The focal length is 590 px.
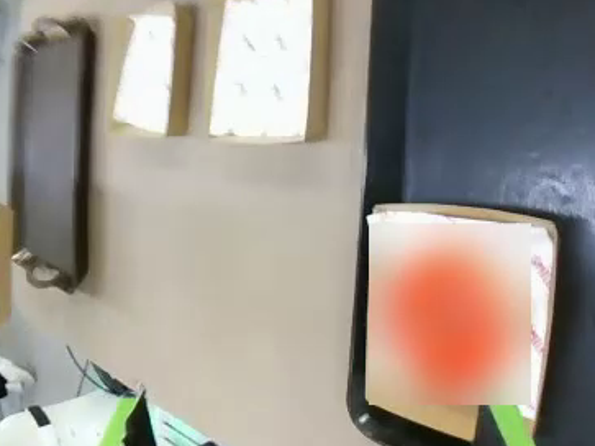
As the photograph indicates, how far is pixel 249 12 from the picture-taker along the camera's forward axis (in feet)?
1.732

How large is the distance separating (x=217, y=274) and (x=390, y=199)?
234mm

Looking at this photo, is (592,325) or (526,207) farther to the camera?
(526,207)

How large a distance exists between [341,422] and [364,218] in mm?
186

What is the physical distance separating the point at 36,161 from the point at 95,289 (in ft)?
0.907

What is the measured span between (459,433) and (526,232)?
0.139 meters

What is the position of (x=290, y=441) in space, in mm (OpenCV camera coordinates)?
(-6, 205, 533)

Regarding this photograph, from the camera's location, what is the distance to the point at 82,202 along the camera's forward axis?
776 mm

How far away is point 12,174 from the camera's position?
947mm

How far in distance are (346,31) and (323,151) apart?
3.94 inches

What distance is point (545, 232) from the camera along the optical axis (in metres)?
0.321

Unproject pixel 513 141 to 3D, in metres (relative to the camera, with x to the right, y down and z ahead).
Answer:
(0.139, -0.053, 0.364)

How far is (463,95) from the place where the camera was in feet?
1.274

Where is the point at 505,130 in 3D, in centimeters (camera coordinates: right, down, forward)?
(13.5, -6.1, 36.8)

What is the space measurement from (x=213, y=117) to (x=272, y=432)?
1.004 feet

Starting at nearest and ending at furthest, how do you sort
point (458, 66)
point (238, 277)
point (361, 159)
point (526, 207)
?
point (526, 207) < point (458, 66) < point (361, 159) < point (238, 277)

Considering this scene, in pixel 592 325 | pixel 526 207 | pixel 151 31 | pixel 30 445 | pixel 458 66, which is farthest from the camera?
pixel 30 445

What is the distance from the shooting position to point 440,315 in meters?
0.370

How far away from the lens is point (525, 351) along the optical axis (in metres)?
0.332

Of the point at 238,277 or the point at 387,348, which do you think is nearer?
the point at 387,348

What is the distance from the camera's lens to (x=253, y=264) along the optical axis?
555 millimetres

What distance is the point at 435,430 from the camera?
41.2 cm

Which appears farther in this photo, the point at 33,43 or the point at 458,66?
the point at 33,43
